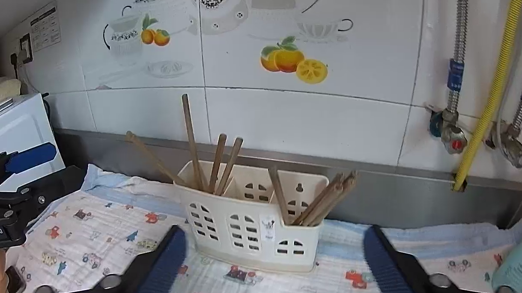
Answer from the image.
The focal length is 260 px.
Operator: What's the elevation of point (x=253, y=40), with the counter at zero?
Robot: About 0.293 m
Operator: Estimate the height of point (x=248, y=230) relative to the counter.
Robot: About 0.086 m
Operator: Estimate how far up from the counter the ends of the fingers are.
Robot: About 0.237 m
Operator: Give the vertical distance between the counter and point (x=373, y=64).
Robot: About 0.269 m
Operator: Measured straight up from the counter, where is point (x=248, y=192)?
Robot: About 0.097 m
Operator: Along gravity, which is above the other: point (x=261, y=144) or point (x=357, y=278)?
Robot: Point (x=261, y=144)
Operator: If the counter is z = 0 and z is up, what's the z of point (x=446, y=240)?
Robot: About 0.000 m
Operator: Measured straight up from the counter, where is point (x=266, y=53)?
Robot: About 0.273 m
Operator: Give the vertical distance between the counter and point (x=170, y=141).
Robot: About 0.108 m
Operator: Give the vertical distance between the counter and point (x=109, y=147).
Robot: About 0.085 m
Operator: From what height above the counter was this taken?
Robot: About 0.337 m
